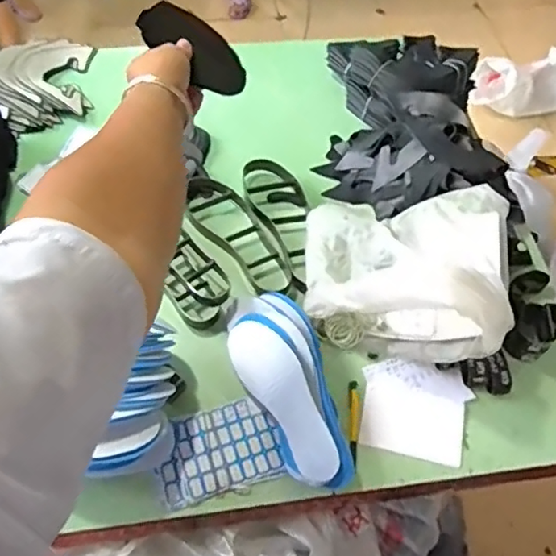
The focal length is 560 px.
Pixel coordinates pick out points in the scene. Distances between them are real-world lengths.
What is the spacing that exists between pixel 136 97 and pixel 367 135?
727 mm

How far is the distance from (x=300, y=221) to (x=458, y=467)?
0.490 m

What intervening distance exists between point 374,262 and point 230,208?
1.032ft

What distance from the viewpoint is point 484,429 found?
0.865 m

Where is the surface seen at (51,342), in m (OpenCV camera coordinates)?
(-0.104, 0.030, 0.259)

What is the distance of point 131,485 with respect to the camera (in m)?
0.773

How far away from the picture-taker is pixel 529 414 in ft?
2.900

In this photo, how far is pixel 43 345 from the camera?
255 mm

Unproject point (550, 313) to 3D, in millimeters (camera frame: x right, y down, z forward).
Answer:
(444, 57, 918)

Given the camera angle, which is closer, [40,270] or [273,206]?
[40,270]

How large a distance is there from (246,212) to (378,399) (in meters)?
0.421

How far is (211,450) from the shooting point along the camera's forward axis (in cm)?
81.8

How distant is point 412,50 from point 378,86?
0.252m

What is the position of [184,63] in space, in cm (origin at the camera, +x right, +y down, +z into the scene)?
(-9.2, -21.2, 55.8)

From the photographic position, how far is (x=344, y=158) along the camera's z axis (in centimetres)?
113.7

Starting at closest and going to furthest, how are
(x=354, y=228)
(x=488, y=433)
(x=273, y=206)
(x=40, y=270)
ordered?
1. (x=40, y=270)
2. (x=488, y=433)
3. (x=354, y=228)
4. (x=273, y=206)

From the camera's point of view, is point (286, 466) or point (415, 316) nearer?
point (286, 466)

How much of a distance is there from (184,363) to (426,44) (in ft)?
3.156

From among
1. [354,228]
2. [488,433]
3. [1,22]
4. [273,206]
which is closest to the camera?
[488,433]

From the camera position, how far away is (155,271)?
37.5cm

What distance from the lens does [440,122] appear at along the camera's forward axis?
1007 millimetres

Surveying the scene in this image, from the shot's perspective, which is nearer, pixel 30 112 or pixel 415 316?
pixel 415 316

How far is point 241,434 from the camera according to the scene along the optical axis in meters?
0.835
